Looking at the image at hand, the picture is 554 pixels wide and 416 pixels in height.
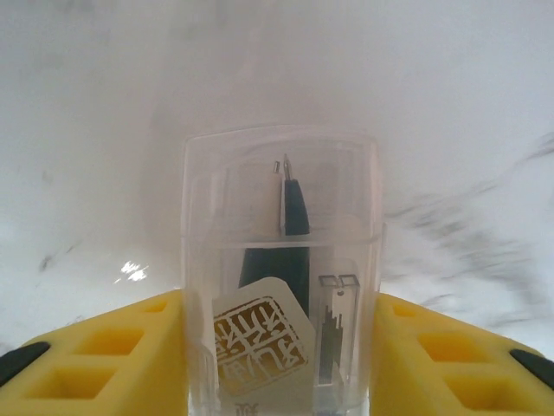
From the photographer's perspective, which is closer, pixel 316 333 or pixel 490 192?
pixel 316 333

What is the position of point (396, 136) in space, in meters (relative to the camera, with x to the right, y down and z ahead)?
(0.039, -0.023, 0.108)

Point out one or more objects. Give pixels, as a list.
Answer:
- clear plastic case (279, 243)

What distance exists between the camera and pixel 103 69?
3.76 inches

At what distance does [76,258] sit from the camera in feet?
0.36

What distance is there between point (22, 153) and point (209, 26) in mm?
67

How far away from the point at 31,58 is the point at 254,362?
0.334 feet

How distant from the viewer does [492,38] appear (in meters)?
0.10

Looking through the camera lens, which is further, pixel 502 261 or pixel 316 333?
pixel 502 261

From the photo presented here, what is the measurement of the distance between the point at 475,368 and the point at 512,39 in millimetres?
99

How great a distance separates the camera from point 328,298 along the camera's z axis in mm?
89

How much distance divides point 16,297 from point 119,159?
0.06m

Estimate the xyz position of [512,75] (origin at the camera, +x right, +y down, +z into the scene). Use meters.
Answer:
(0.076, -0.042, 0.106)

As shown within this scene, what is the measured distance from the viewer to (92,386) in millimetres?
59

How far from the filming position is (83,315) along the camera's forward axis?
0.11 metres

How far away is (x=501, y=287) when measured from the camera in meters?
0.13

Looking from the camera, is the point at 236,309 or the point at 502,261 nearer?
the point at 236,309

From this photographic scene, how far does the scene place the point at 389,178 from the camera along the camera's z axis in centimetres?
11.1
